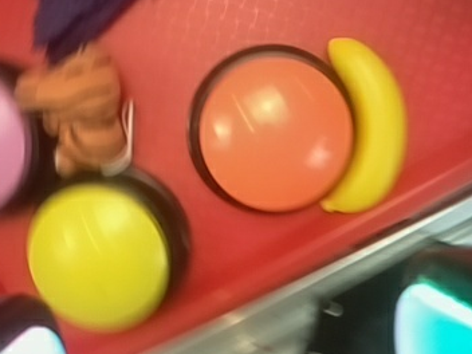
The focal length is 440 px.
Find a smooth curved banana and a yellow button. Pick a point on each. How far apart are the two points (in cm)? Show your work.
Smooth curved banana: pixel (373, 90), depth: about 21.5 cm
Yellow button: pixel (95, 248), depth: about 21.0 cm
Difference across the image: about 15.4 cm
Depth difference = 21.5 - 21.0 = 0.5 cm
Straight-line distance = sqrt(difference across the image^2 + depth difference^2) = sqrt(15.4^2 + 0.5^2) = 15.4 cm
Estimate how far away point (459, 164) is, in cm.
22.7
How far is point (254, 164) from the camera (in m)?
0.207
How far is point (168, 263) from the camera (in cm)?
21.5
